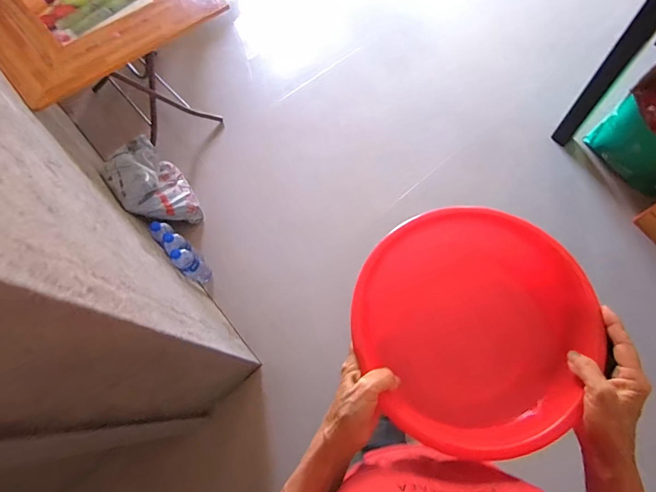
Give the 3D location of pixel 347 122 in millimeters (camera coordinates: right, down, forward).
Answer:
(100, -582, 1748)

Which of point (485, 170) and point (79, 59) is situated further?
point (485, 170)

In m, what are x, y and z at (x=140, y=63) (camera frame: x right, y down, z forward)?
(-0.749, -0.745, 1.615)

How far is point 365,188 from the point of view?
1.743 m

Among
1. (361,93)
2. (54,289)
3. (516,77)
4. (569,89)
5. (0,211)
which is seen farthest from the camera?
(361,93)

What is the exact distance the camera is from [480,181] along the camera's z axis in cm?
166.3

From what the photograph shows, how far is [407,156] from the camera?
68.09 inches

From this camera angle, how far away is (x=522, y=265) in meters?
0.439

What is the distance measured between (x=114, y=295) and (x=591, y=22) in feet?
5.947

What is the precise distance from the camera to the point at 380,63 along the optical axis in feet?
5.767

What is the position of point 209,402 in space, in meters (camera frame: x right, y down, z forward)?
(-0.359, 0.487, 1.205)

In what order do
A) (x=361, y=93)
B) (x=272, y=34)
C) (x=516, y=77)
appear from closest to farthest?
(x=516, y=77)
(x=361, y=93)
(x=272, y=34)

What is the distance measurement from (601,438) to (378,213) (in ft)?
4.808

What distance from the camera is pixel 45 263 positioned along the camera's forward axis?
0.522 metres

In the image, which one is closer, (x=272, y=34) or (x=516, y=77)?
(x=516, y=77)

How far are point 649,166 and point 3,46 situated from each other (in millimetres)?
2261

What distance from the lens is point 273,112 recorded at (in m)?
1.755

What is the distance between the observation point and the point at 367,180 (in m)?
1.743

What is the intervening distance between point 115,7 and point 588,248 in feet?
6.574

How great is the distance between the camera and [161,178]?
4.898 ft

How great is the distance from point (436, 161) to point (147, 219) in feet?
4.007

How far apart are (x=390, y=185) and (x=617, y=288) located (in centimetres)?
108.6

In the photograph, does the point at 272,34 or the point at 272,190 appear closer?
the point at 272,190
